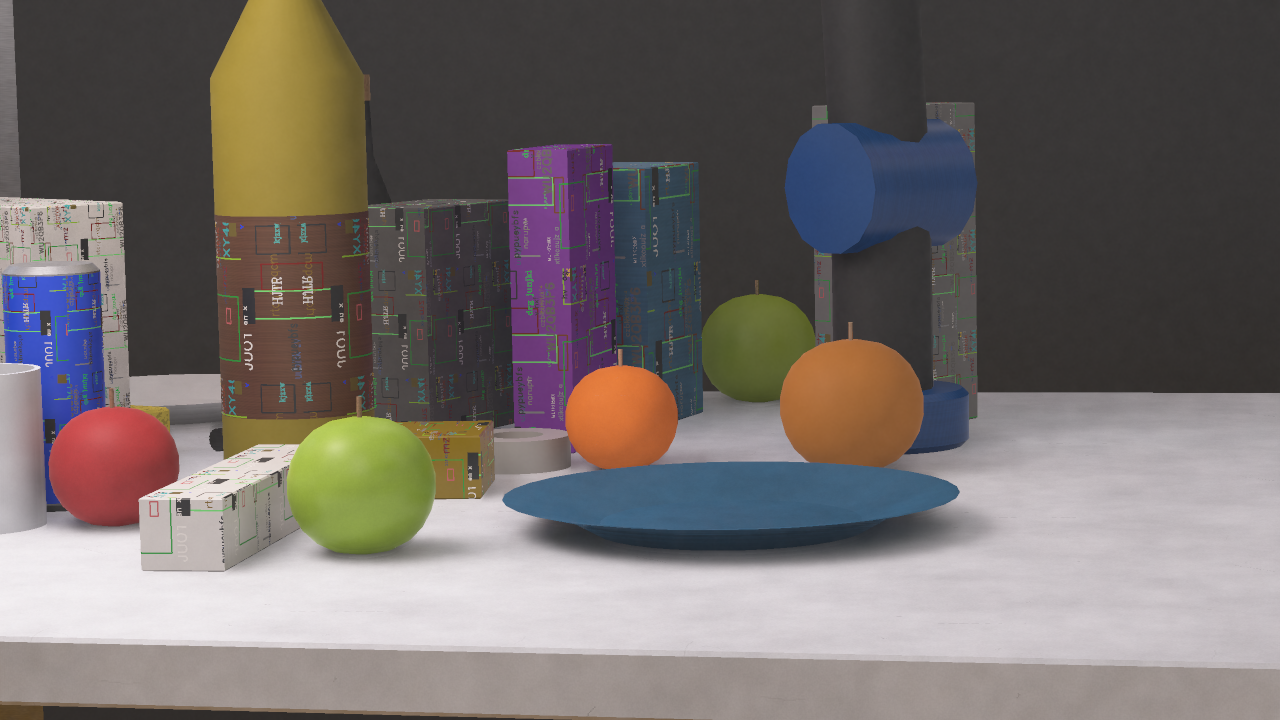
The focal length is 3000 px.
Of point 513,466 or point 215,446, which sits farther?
point 215,446

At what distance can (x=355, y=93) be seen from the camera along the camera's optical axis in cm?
170.4

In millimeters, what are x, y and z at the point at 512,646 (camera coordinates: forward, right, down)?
(1241, -53, 119)

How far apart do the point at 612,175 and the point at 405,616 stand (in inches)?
24.87

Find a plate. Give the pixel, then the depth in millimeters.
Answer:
(731,502), 1591 millimeters

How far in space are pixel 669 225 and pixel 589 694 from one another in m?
0.756

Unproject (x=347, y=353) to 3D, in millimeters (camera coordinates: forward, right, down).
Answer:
(1707, -166, -4)

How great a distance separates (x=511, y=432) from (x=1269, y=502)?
1.507 feet

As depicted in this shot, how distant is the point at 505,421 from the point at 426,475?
506 millimetres

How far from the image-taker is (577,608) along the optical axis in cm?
132.2

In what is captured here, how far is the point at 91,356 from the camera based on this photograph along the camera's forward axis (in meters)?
1.636

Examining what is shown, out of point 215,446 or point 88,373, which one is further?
point 215,446

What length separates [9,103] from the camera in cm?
408.7

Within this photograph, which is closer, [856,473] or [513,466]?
[856,473]

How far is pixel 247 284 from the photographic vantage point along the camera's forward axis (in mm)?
1694

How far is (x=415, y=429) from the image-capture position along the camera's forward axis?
167.9cm

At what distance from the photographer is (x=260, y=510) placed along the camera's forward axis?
149.0 cm

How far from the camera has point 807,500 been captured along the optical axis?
1.587 metres
